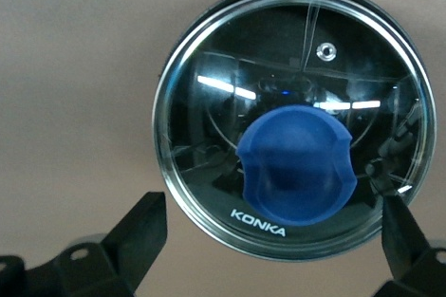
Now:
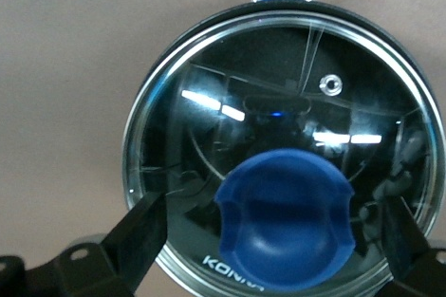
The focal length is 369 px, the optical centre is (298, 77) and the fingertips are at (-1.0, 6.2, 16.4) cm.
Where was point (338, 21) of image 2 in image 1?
out of view
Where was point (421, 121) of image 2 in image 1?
[413, 86]
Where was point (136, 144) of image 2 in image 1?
[163, 128]
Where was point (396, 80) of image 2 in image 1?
[386, 46]
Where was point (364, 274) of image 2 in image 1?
[372, 217]
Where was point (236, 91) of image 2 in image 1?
[246, 72]
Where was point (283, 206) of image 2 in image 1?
[293, 156]
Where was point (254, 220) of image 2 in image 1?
[270, 169]
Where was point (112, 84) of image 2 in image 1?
[133, 75]
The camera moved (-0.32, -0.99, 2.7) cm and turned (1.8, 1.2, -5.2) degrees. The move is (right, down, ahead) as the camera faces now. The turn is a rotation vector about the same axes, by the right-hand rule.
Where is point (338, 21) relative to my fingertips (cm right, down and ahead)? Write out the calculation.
In image 1: out of view, so can't triangulate
Depth by eye: about 17.6 cm
Right of the camera = (x - centre x) * depth / focal length = (338 - 298) * 17.6 / 369 = 1.9 cm
Down from the camera = (y - centre y) * depth / focal length = (21 - 77) * 17.6 / 369 = -2.7 cm
From the fingertips = (right, down, depth) - fingertips = (1.9, -2.7, 17.6) - (-1.0, 6.2, 16.4) = (2.9, -8.9, 1.2) cm
If I closed now, would that point be between the fingertips? no
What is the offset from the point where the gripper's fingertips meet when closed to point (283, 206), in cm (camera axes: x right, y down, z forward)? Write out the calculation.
In image 1: (293, 156)
Lens distortion: small
Corrected for the turn = (293, 156) rotated by (-1.8, -1.2, 5.2) degrees = (277, 167)
Shift in y = 167 - 206 = -39 px
Pixels from centre = 167 - 77 = 90 px
Depth = (focal length * move down - pixels from centre * move ahead) / shift = (369 * (-0.99) - 90 * 2.7) / (-39) = (-365.31 - 243) / (-39) = -608.31 / (-39) = 15.6 cm
Right of the camera = (x - centre x) * depth / focal length = (283 - 298) * 15.6 / 369 = -0.6 cm
Down from the camera = (y - centre y) * depth / focal length = (206 - 77) * 15.6 / 369 = 5.5 cm
From the fingertips = (right, down, depth) - fingertips = (-0.6, 5.5, 15.6) - (-1.0, 6.2, 16.4) = (0.4, -0.7, -0.8) cm
If I closed now, would that point be between the fingertips? yes
